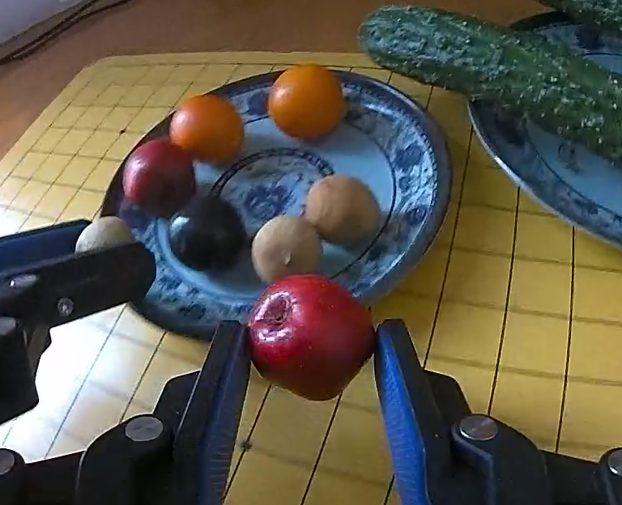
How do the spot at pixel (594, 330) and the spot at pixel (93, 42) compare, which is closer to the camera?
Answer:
The spot at pixel (594, 330).
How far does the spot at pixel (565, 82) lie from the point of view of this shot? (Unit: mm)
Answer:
152 millimeters.
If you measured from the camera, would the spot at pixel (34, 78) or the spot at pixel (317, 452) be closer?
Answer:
The spot at pixel (317, 452).
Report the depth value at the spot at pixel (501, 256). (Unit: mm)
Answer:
176 millimeters.
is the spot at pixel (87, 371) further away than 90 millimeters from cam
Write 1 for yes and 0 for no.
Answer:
1
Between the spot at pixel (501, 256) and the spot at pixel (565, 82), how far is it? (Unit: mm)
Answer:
68 millimeters.
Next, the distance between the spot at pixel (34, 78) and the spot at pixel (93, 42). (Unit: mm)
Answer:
61 millimeters.
